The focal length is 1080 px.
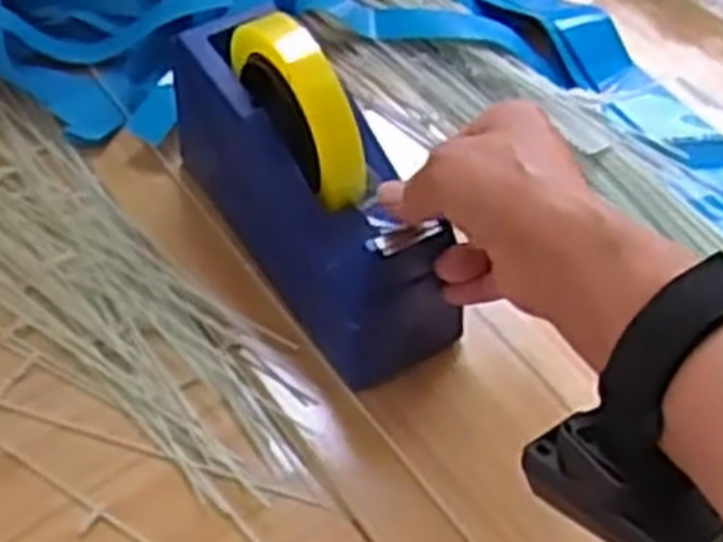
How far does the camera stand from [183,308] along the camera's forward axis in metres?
0.59

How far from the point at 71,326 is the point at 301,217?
14.2 centimetres

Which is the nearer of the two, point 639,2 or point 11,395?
point 11,395

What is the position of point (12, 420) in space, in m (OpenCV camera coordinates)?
(-0.179, 0.076, 0.543)

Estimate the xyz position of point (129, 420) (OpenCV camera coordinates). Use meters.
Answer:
(-0.118, 0.076, 0.541)

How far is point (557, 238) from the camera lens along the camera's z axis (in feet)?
1.27

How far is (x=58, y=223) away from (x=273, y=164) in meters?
0.15

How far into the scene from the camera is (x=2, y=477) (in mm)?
521

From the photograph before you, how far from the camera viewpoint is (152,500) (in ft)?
1.68

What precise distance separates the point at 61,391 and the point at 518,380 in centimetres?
23.6

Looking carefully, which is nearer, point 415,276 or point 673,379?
point 673,379

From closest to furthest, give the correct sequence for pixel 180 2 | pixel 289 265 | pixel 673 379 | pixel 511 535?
pixel 673 379 → pixel 511 535 → pixel 289 265 → pixel 180 2

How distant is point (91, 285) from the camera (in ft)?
1.92

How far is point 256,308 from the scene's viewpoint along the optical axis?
0.59 m

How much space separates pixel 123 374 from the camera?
0.56 m

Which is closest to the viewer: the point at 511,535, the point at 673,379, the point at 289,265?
the point at 673,379

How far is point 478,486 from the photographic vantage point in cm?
51.9

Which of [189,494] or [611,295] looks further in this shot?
[189,494]

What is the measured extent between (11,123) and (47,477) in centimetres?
25.1

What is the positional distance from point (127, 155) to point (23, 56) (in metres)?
0.10

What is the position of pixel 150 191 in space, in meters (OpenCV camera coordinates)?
(-0.127, -0.048, 0.644)

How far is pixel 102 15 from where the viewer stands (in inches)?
28.66

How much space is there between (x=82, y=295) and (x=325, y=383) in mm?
143
